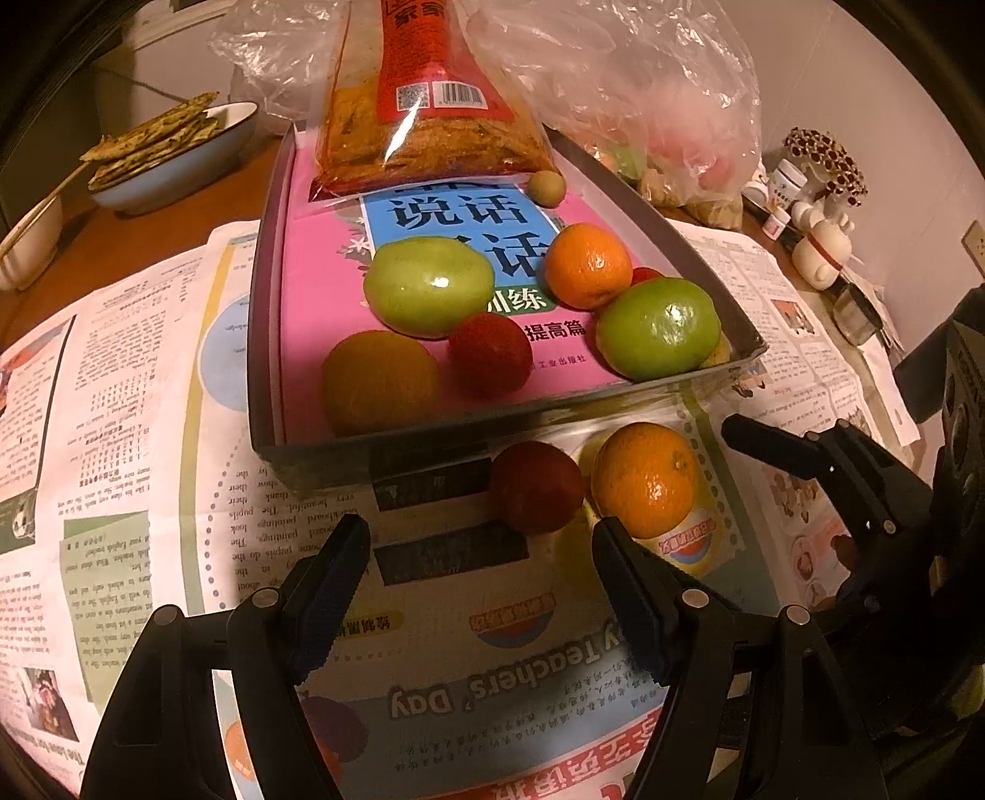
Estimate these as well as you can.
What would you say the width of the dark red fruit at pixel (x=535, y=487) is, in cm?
3.1 cm
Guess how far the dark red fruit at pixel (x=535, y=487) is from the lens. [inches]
4.4 in
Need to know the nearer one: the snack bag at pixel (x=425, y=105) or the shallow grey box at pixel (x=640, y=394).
the shallow grey box
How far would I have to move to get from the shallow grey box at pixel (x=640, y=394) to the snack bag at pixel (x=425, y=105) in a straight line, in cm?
21.4 cm
